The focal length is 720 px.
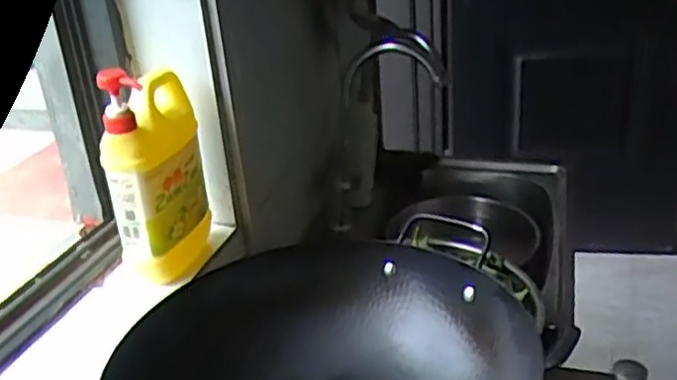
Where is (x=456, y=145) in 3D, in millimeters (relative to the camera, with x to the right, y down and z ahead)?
(388, -144, 2362)

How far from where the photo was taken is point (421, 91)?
2093 millimetres

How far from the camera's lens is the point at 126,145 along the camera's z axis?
2.446 ft

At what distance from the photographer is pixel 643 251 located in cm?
246.9

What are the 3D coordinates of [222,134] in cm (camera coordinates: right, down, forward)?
(-14.4, -6.9, 89.1)

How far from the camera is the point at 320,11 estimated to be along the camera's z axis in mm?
1091

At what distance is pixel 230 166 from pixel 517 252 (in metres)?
0.669

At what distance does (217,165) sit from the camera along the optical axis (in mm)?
906

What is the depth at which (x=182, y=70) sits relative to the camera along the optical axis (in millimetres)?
863

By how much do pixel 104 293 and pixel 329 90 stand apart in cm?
49.2

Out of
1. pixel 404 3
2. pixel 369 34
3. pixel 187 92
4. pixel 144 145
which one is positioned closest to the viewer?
pixel 144 145

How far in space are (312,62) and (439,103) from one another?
3.572 ft

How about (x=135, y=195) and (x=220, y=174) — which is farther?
(x=220, y=174)

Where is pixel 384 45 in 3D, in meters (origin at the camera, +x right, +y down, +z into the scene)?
(0.068, -0.213, 1.057)

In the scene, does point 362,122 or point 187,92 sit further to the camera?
point 362,122

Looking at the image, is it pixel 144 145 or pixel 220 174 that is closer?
pixel 144 145

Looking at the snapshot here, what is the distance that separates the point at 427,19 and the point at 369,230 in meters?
1.282

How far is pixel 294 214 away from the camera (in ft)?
3.945

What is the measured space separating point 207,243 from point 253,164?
0.902ft

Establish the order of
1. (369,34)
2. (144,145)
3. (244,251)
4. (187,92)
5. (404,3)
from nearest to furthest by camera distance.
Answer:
1. (144,145)
2. (187,92)
3. (244,251)
4. (369,34)
5. (404,3)

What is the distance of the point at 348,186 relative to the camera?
46.49 inches

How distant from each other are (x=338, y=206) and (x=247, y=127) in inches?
7.82

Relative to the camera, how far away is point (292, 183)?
1188 millimetres
